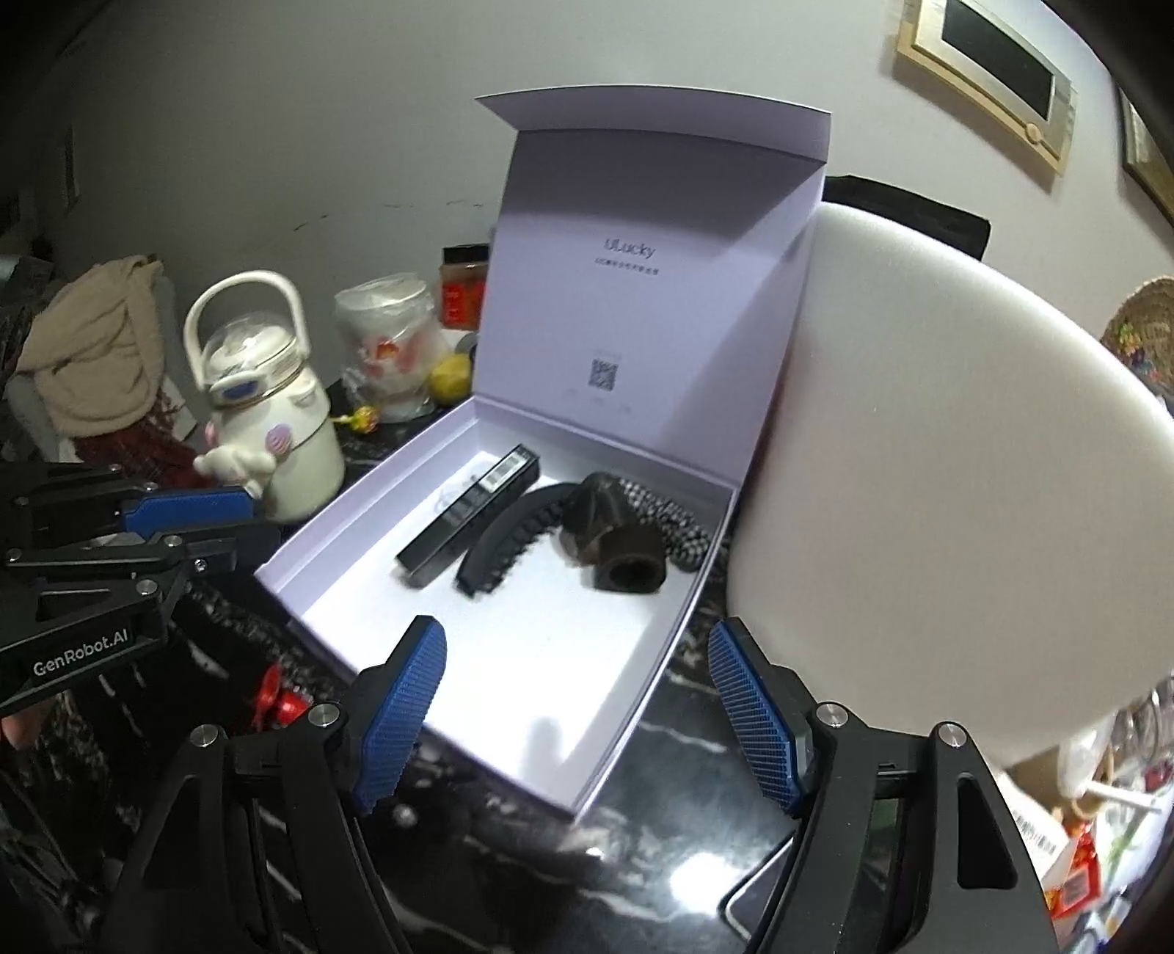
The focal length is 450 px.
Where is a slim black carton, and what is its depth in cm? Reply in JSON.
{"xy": [469, 514], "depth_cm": 28.6}
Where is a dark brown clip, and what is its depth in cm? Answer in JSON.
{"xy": [621, 547], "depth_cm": 27.0}
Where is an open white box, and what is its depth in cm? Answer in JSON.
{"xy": [352, 535], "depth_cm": 28.6}
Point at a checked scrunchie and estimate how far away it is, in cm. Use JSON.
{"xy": [672, 517], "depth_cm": 29.5}
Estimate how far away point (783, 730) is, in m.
0.071
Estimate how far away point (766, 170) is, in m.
0.203
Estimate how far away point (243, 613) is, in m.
0.259
